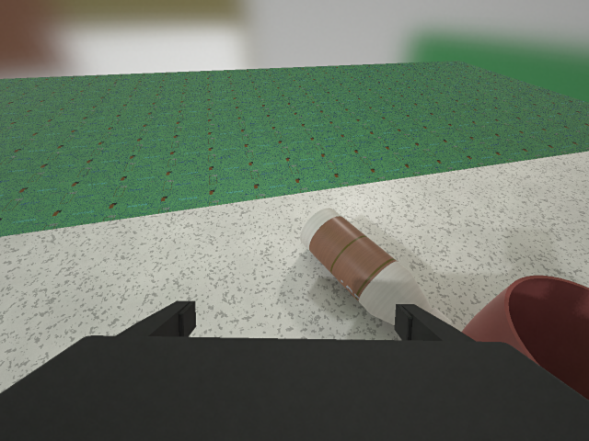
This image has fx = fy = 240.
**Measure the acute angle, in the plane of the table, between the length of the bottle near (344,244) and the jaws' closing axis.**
53 deg

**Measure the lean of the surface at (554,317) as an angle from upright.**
3 deg

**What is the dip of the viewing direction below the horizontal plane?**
45 deg

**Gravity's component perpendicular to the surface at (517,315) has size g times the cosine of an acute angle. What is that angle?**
85 deg

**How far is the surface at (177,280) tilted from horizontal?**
0 deg

